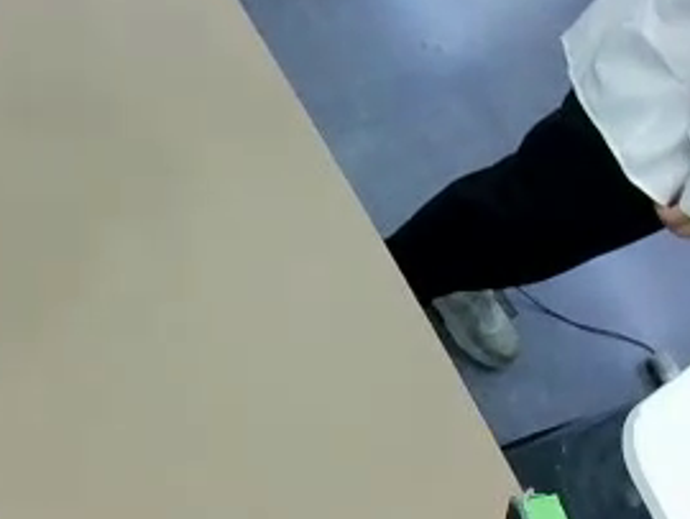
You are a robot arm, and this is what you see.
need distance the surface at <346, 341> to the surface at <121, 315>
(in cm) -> 16.8 cm
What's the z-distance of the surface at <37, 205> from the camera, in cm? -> 61.9 cm
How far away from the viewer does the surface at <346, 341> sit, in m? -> 0.680 m
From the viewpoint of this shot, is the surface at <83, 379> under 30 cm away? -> nope
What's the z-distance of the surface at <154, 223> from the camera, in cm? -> 65.3 cm
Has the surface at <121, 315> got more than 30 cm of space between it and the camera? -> yep
